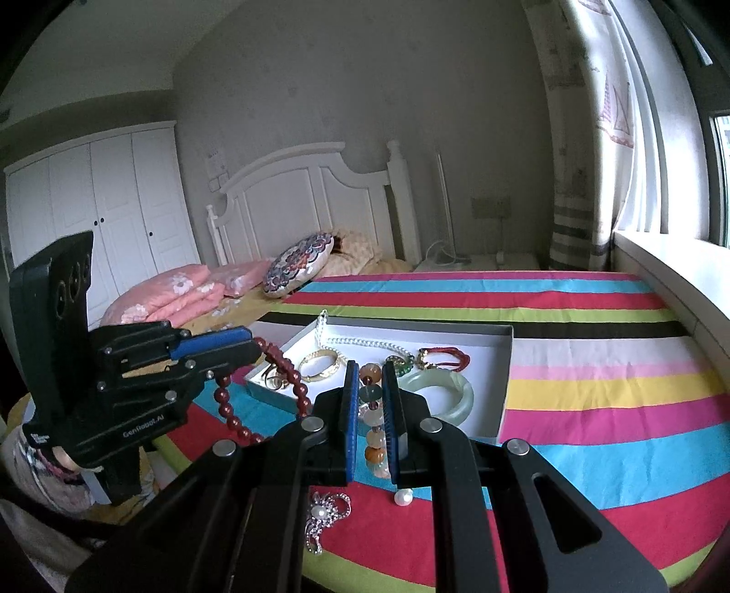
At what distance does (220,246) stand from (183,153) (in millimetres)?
950

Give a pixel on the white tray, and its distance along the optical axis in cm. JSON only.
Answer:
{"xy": [503, 364], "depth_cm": 28.6}

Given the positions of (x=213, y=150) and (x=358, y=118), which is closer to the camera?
(x=358, y=118)

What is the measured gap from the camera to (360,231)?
1.363m

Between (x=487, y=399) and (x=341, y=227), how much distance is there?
1.267 metres

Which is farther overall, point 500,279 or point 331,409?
point 500,279

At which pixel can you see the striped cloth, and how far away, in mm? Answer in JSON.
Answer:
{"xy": [593, 410], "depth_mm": 189}

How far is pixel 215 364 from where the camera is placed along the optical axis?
0.508 feet

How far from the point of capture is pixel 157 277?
120.8 centimetres

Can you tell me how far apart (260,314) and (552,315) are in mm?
1004

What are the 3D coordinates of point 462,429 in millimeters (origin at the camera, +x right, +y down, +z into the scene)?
(84, 114, 224)

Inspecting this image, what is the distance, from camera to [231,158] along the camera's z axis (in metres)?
1.562

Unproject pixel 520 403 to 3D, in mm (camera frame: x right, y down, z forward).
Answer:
(150, 100, 234)

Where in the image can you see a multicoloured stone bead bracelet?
(372, 410)

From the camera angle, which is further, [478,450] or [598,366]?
[598,366]

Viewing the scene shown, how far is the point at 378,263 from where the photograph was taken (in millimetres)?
1291

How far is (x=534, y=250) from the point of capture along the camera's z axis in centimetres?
104.2

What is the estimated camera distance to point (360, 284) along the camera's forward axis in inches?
26.06

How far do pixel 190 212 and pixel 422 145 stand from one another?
1998 mm

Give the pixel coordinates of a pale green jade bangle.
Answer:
[442, 394]

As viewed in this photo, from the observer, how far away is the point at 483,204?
106.6cm
